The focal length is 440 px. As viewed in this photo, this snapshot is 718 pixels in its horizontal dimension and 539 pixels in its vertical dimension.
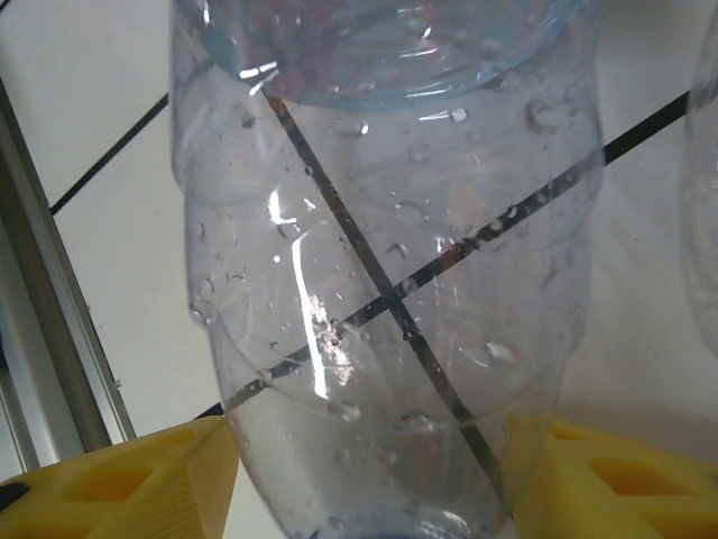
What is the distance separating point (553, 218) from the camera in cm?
10.1

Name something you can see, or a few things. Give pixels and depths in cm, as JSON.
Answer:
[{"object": "bottle", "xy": [383, 281], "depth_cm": 11.2}]

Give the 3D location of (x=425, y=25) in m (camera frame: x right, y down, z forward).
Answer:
(0.017, -0.062, 0.110)

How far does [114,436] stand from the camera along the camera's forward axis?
0.479ft

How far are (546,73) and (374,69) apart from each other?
42mm

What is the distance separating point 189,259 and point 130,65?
0.078m

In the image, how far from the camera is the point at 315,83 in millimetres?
121

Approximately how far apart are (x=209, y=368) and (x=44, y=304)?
8.4 cm

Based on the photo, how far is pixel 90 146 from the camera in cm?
16.2

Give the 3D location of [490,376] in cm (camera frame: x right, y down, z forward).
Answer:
(3.0, 2.3, 10.1)

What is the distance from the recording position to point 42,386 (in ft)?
0.541

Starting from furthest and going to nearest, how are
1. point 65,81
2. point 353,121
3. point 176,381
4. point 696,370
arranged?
point 65,81 > point 176,381 > point 353,121 > point 696,370

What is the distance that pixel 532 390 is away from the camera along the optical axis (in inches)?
3.87

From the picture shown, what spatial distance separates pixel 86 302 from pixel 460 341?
0.432 feet

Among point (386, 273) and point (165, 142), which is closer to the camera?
point (386, 273)

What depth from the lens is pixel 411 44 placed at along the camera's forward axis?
0.111 metres

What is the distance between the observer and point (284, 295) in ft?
0.374

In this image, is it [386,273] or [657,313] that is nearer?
[657,313]
